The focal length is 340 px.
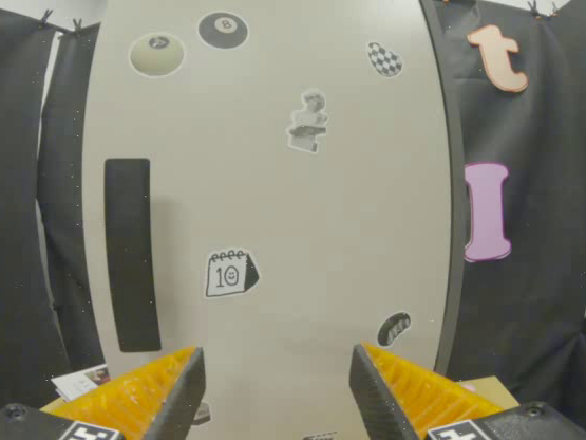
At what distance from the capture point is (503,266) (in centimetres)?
85.9

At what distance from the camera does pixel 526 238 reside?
0.84 metres

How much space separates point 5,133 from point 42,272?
0.51m

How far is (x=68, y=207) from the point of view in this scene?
2.786 ft

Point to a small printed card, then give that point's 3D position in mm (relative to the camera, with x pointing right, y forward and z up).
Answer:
(81, 381), at (-446, 546, -404)

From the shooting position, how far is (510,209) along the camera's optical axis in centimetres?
84.5

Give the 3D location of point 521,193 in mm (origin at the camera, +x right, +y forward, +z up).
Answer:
(677, 835, 87)

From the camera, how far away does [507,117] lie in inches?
32.52

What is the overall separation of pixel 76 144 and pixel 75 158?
0.05 m

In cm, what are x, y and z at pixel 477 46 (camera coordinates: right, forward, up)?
(60.3, 82.1, 62.4)

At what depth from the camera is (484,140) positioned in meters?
0.85

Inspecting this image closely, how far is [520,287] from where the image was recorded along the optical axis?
33.44 inches

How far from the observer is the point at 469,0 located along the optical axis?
2.651ft

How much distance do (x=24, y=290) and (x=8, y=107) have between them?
644 millimetres

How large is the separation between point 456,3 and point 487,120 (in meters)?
0.51
